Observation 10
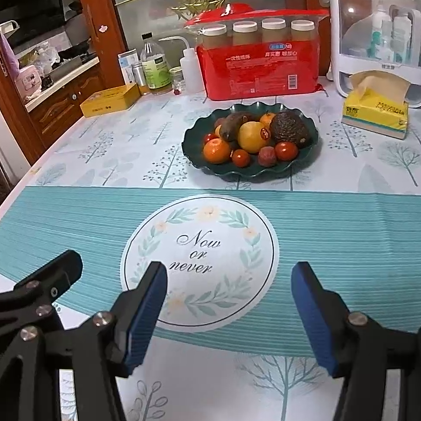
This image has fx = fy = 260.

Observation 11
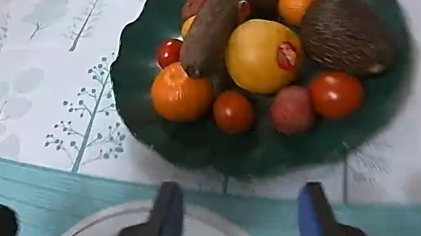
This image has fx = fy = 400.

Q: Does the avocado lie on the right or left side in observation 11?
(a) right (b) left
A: (a) right
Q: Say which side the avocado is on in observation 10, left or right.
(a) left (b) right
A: (b) right
